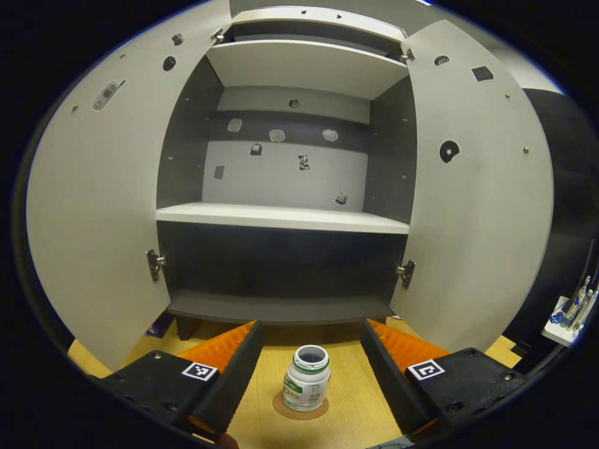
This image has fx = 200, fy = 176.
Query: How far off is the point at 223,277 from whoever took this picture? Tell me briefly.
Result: Close to 45.0 centimeters.
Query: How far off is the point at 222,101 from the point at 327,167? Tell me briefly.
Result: About 42.4 centimeters.
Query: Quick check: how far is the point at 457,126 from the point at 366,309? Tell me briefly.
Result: approx 41.5 centimeters
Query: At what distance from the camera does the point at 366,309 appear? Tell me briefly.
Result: The depth is 35.9 centimeters.
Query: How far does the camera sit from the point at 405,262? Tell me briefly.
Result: 34.0 centimeters from the camera.
